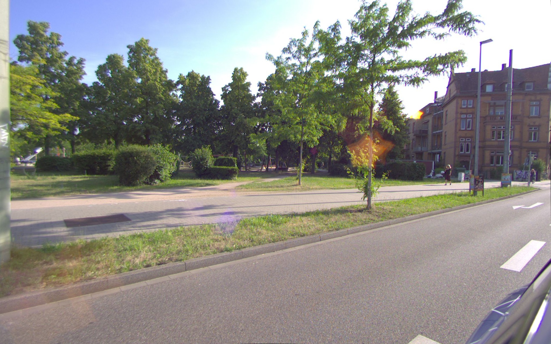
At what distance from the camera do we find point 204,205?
894 cm

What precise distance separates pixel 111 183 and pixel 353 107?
13467 millimetres

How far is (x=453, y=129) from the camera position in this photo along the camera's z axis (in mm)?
48044

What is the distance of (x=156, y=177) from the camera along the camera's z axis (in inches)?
685

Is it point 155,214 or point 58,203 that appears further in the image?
point 58,203

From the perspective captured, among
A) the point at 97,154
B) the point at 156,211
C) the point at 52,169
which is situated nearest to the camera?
the point at 156,211

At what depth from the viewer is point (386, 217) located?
829 cm

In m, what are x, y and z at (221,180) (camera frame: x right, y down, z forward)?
(-3.34, 0.78, 18.99)

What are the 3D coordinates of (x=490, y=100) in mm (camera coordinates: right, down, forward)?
(33805, -10163, 44082)

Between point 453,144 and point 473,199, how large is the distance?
4058cm

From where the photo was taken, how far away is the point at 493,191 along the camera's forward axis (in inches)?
715

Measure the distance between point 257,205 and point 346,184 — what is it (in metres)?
11.3

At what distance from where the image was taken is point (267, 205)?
950 cm

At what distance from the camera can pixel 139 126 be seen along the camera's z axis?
28.0 m

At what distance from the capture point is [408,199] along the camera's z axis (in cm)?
1225

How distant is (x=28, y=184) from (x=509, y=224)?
18659 millimetres

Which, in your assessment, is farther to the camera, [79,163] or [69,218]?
[79,163]

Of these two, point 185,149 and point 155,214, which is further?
point 185,149

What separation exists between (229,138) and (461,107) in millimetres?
38525

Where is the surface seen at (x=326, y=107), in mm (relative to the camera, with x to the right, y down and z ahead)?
(1513, -1631, 7917)

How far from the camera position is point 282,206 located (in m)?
9.35

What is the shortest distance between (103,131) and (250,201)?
987 inches

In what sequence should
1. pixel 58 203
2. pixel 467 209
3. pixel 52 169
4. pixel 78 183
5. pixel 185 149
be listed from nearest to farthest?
pixel 58 203, pixel 467 209, pixel 78 183, pixel 52 169, pixel 185 149
